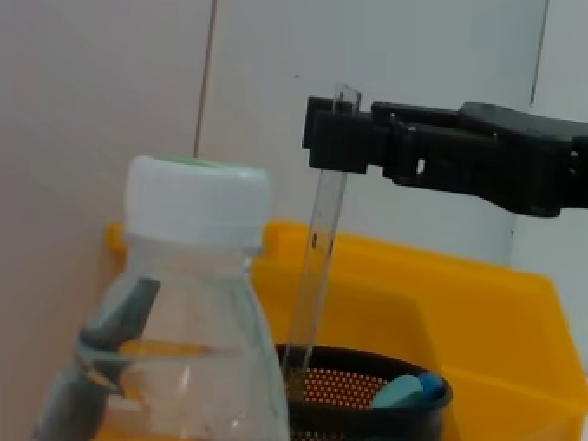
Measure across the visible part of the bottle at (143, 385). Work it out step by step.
Real size ≈ 5.0 cm
Edge pixels: (58, 378), (284, 399)
Size in the image = √((284 - 58)² + (399 - 378)²) = 227 px
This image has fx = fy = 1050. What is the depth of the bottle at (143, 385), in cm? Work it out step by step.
Distance from the camera = focal length · real size / size in the image = 1050 · 5.0 / 227 = 23.1 cm
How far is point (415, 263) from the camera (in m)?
0.587
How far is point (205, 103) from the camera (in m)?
0.572
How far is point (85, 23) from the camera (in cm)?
49.4
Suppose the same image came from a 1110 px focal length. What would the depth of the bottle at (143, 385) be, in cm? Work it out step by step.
Distance from the camera = focal length · real size / size in the image = 1110 · 5.0 / 227 = 24.4 cm
